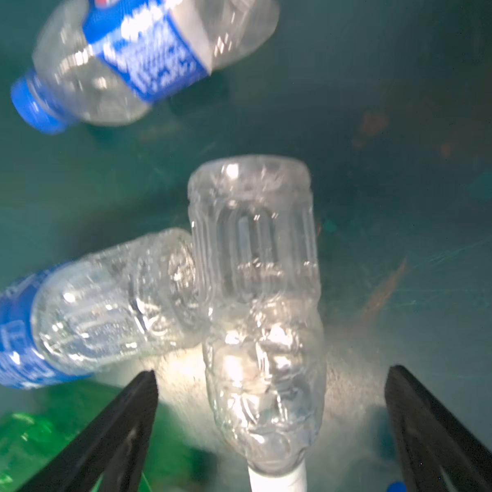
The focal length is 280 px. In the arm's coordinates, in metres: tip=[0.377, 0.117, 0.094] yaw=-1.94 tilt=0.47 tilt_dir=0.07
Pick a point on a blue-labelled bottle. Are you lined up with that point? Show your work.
Blue-labelled bottle: at (107, 308)
Where the gripper would land: (273, 346)
Error right in the image ~ -0.078 m
Error up in the image ~ 0.011 m
Image right, in the arm's axes = (cos(yaw), sin(yaw)) = (cos(-1.94), sin(-1.94)) = (-0.361, -0.933)
Image up, in the arm's axes = (-sin(yaw), cos(yaw)) = (0.933, -0.361)
Move = error right * image right + error up * image up = -0.078 * (-0.361, -0.933) + 0.011 * (0.933, -0.361) = (0.038, 0.069) m
New position = tip + move = (0.377, 0.117) + (0.038, 0.069) = (0.415, 0.186) m
Distance to move = sqrt(0.038**2 + 0.069**2) = 0.079 m
Lined up (within 0.02 m)? 0.079 >= 0.02, so no
